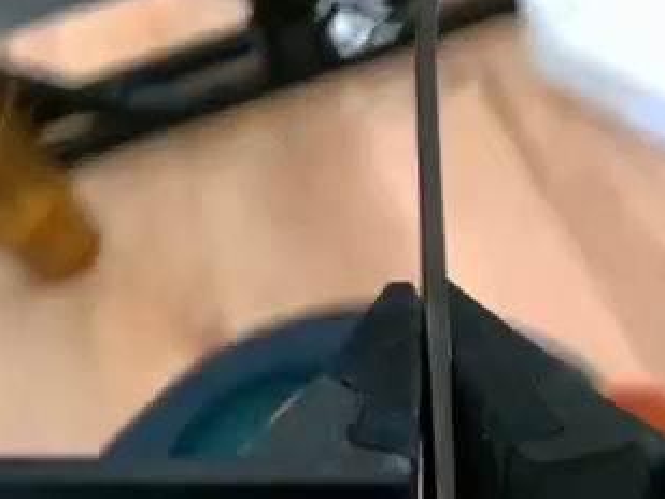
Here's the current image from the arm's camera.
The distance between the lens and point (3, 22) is 209.4 centimetres.
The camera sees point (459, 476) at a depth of 8.1 centimetres.
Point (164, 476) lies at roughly 3.7 centimetres from the camera.
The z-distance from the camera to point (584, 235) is 47.5 centimetres.
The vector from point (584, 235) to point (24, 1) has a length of 214.7 centimetres.
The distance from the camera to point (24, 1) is 213.4 centimetres.
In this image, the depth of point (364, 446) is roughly 6.1 centimetres.
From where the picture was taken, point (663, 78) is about 45.6 centimetres away.
